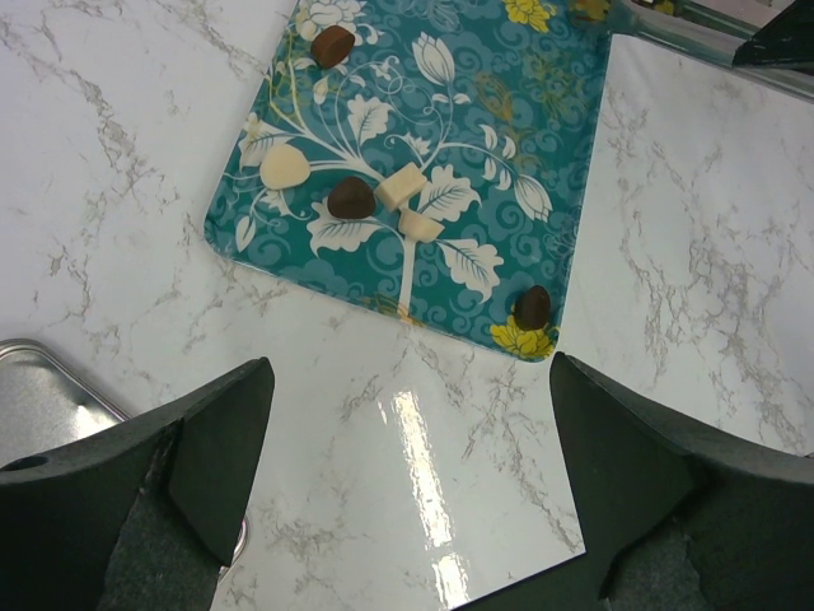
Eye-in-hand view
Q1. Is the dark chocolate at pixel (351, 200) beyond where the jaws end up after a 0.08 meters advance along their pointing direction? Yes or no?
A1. yes

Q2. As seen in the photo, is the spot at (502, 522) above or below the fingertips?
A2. below

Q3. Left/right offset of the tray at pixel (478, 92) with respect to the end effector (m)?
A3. right: 0.057

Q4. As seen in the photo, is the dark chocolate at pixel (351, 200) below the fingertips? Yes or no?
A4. no

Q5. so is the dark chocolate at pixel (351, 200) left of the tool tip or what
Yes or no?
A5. yes

